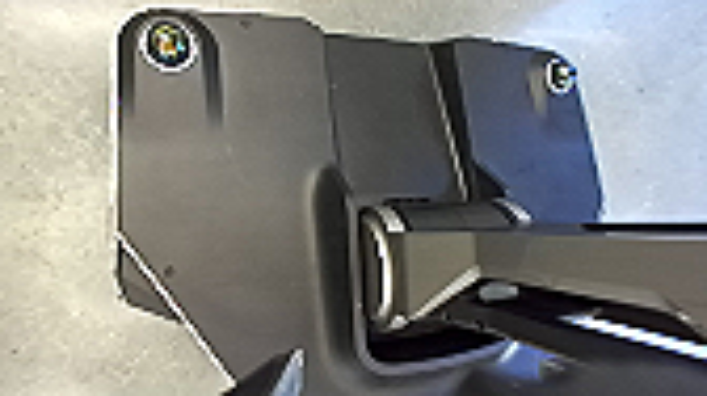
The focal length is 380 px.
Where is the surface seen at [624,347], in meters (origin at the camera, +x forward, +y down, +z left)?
(0.226, 0.089, -0.161)

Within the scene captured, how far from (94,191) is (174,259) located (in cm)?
37.3

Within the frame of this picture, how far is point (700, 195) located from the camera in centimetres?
115.1

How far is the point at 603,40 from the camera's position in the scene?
1.04 m

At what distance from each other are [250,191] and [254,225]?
0.04 metres

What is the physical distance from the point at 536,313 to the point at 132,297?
0.39 meters

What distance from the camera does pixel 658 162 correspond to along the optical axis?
109.4cm

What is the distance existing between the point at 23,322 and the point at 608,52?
1.43 meters

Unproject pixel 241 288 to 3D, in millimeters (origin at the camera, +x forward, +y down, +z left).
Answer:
(380, 90, 111)

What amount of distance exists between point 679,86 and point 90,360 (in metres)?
1.61

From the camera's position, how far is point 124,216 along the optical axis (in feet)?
1.19

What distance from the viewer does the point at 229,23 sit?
1.401 ft

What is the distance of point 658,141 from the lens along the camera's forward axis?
1.10 m

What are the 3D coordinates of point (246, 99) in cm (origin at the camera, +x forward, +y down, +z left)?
(41.8, -10.8, 11.7)

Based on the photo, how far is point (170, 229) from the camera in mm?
373

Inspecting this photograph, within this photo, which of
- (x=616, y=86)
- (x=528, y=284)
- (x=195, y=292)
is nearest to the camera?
(x=528, y=284)

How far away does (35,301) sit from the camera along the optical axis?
0.60 meters

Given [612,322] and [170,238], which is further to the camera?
[170,238]

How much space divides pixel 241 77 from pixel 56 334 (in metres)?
0.53

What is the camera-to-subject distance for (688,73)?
1.15m

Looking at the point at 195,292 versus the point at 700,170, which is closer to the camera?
the point at 195,292

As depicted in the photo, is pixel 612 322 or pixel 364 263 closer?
pixel 612 322

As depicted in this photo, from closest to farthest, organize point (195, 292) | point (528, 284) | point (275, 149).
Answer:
point (528, 284) < point (195, 292) < point (275, 149)
